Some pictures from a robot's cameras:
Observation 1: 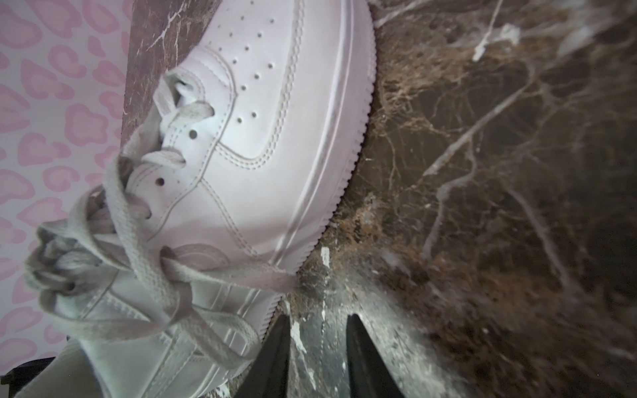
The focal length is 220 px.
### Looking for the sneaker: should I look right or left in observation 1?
left

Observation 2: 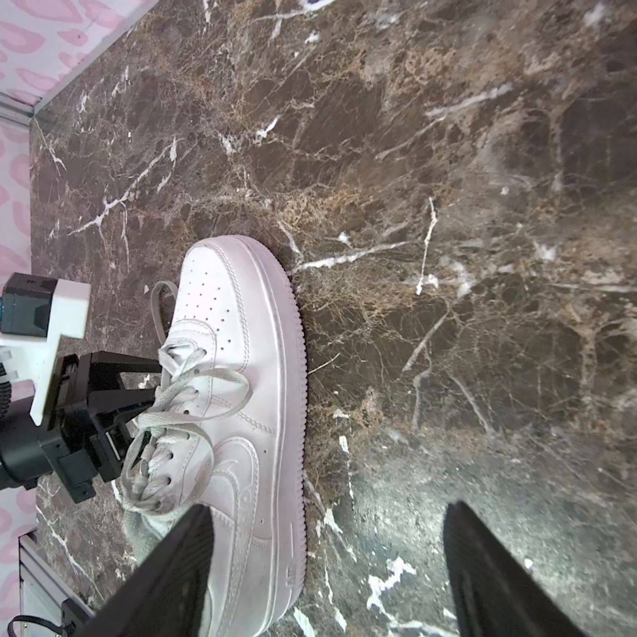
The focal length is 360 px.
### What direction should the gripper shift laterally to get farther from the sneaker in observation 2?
right

